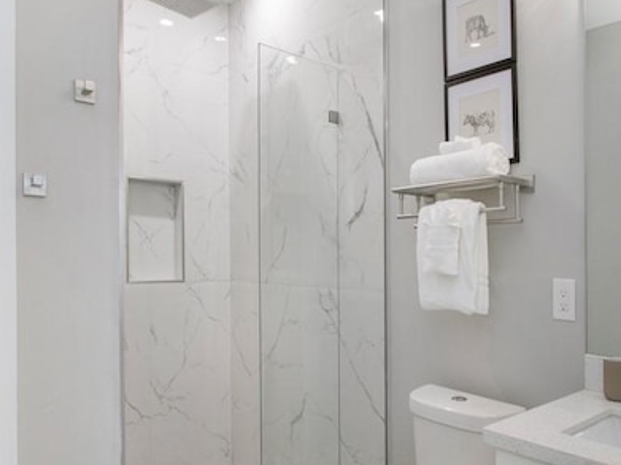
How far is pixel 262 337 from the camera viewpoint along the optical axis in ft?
7.05

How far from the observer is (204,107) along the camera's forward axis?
3.02 meters

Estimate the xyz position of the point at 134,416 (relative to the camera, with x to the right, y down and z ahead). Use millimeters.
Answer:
(-896, 956, 2684)

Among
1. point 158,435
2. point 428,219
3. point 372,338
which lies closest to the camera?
point 428,219

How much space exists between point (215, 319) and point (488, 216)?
72.0 inches

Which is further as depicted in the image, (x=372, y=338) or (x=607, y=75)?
(x=372, y=338)

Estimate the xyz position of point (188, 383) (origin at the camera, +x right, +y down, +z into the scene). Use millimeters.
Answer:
(-663, 839, 2848)

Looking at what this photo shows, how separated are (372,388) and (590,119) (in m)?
1.35

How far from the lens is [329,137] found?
2195 mm

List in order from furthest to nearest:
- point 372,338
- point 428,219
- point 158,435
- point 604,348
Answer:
point 158,435 → point 372,338 → point 428,219 → point 604,348

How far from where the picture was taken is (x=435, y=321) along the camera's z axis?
1.87 m

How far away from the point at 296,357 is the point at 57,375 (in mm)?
919

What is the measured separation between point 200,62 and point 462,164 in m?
1.99

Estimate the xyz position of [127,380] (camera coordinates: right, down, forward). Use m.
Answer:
(-0.92, 0.76, 2.67)

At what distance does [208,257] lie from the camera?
9.72ft

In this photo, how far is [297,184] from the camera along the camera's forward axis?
2.17m

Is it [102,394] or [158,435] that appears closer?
[102,394]

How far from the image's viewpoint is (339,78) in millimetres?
2232

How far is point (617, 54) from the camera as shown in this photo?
4.47 feet

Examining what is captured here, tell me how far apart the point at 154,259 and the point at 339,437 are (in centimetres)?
139

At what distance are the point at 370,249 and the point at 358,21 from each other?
3.36 ft

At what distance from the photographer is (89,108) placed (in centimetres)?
168

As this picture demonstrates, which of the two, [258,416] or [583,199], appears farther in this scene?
[258,416]
